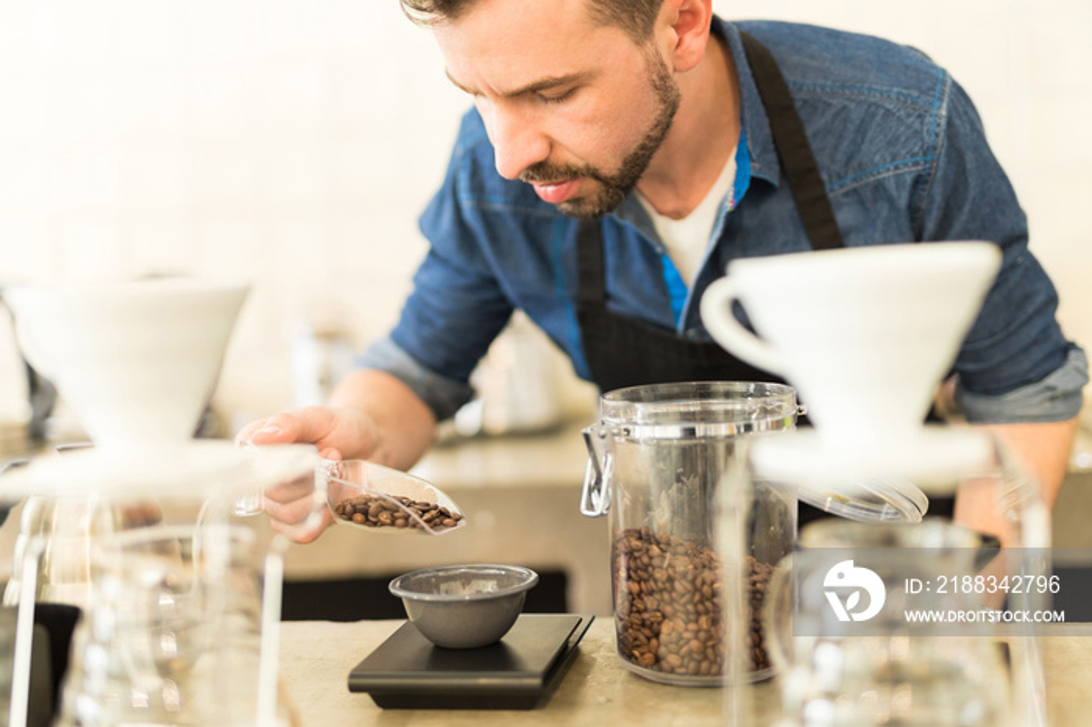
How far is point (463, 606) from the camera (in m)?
1.01
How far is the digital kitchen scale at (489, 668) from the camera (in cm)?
95.7
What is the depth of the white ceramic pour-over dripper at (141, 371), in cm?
72.9
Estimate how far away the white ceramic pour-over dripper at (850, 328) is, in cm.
65.5
